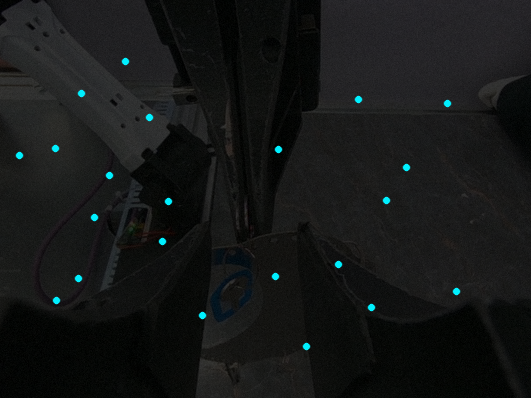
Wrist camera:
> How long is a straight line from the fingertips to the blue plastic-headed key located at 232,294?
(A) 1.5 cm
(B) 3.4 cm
B
